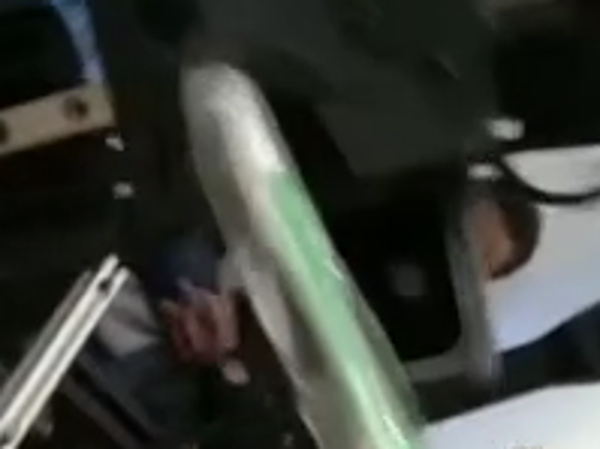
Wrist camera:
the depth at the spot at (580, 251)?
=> 339 cm.
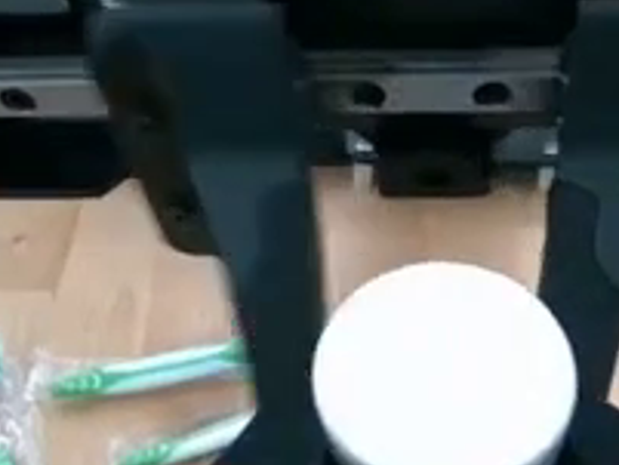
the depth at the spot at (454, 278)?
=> 9 cm.
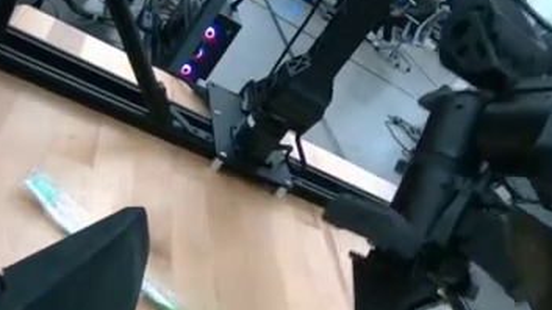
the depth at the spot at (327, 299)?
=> 60 cm.
